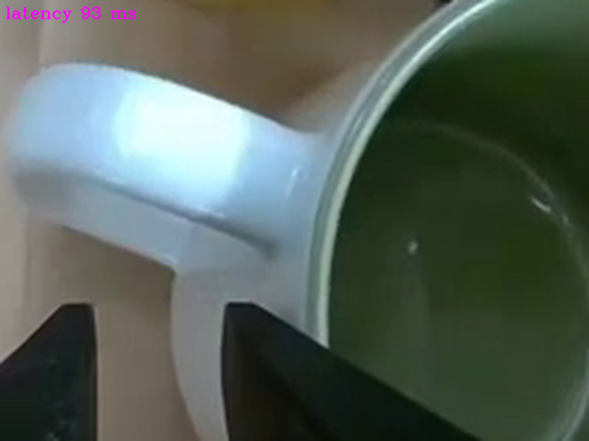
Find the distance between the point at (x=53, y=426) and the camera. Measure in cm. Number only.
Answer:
6.9
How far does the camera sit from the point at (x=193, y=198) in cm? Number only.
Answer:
11.7
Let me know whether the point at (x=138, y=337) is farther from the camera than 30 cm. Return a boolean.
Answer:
false
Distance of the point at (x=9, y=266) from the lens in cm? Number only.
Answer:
21.7
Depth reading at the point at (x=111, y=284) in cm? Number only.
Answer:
21.1
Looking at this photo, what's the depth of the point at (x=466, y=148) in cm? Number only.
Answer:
19.5
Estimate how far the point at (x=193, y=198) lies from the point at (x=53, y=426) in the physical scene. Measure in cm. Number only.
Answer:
5.3
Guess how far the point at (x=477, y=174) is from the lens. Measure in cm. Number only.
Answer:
19.5
